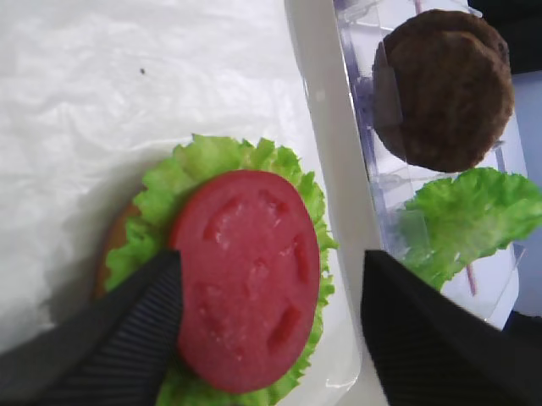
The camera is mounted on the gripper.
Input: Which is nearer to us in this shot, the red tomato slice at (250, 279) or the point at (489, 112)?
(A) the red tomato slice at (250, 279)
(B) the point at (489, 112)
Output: A
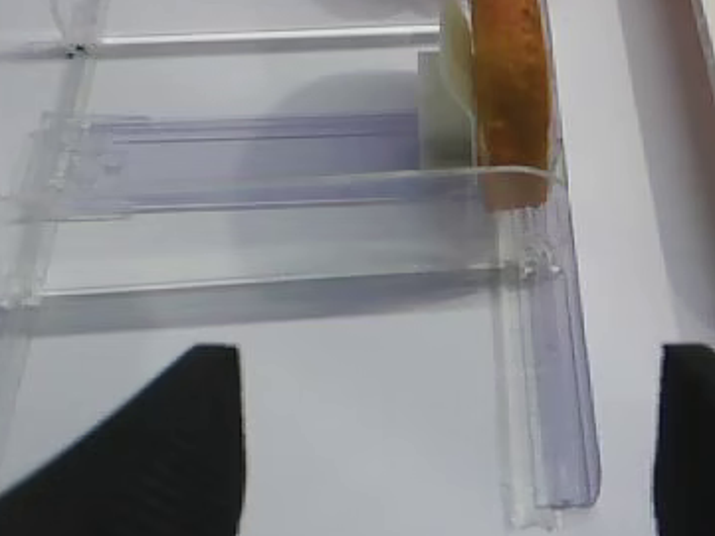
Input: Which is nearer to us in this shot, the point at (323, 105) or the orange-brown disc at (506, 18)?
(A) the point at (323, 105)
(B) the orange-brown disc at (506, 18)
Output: B
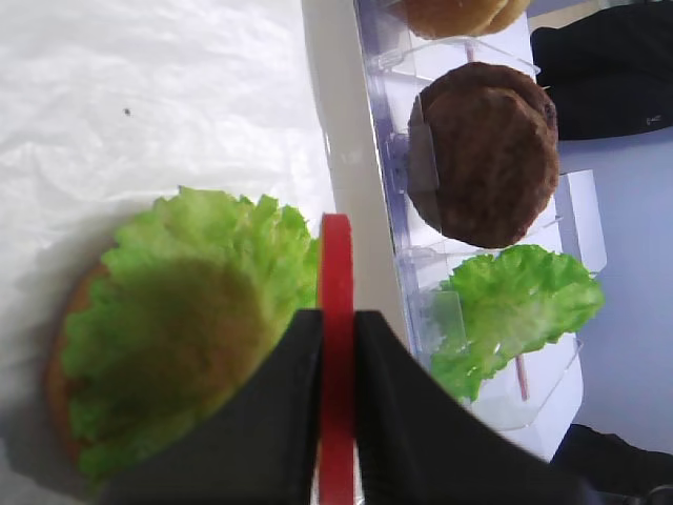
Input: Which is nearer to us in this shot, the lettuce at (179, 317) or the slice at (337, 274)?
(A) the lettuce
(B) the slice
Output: B
